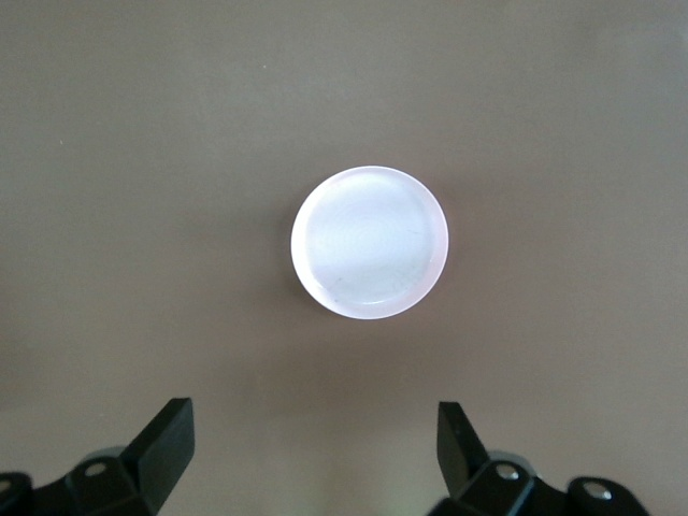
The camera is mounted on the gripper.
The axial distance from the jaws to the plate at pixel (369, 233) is 34.5 cm.
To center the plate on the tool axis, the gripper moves 4.1 cm to the right and 5.1 cm up.
